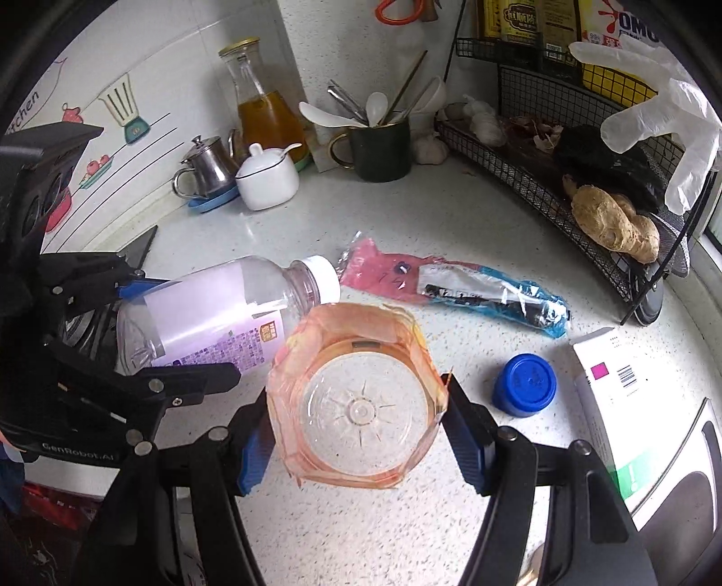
**Depth-wise, how much farther is the oil carafe seen at [266, 107] than the blue cap seen at [525, 383] in mm? Answer in a sentence.**
The gap is 168 millimetres.

**Is the white sugar pot seen at [266, 178] nearer the camera than the orange-labelled plastic bottle seen at [356, 400], or is it the reverse? Tell me briefly.**
The orange-labelled plastic bottle.

**In this photo, does the steel pot seen at [208, 169] lie less than 710 millimetres from the point the shot was taken from?**
yes

